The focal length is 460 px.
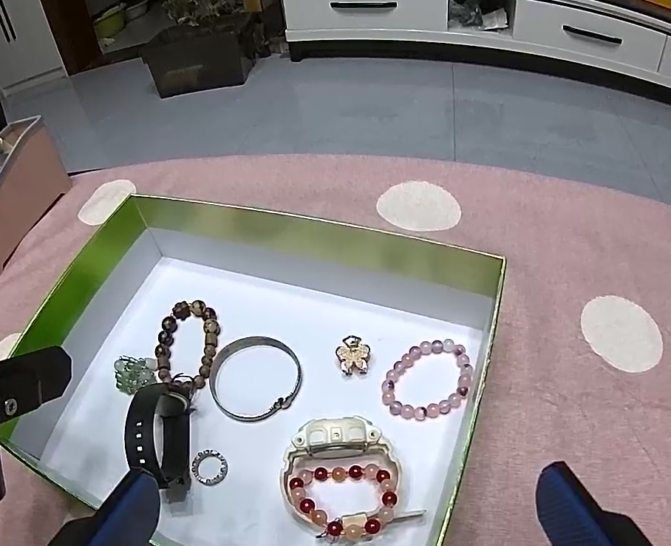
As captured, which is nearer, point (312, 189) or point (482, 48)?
point (312, 189)

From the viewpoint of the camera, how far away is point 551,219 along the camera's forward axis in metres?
0.370

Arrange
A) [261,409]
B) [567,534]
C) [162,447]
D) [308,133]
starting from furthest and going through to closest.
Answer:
[308,133]
[261,409]
[162,447]
[567,534]

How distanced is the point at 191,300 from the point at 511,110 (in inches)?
52.83

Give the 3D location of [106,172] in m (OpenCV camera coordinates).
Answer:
(-0.274, -0.130, 0.493)

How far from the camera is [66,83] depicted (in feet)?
6.946

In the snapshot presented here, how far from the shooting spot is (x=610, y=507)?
0.208 m

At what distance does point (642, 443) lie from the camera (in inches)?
9.10

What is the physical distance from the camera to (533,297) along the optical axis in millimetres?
316

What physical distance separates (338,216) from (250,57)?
1522 millimetres

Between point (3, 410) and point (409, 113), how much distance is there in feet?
4.602

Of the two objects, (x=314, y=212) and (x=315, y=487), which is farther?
(x=314, y=212)

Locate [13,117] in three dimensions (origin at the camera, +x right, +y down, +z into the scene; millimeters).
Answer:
(-1799, -952, 1991)

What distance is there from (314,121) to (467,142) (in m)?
0.466

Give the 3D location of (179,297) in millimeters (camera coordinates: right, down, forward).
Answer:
(-124, 17, 346)

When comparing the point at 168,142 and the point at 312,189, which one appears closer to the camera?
the point at 312,189

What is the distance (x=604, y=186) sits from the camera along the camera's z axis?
1.096m

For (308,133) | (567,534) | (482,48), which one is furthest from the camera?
(482,48)

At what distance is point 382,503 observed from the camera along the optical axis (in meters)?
0.224

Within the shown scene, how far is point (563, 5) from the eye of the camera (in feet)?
4.146

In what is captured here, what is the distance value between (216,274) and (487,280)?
20.8 cm

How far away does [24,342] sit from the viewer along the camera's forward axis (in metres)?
0.247

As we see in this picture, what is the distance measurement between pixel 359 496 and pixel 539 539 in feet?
0.355
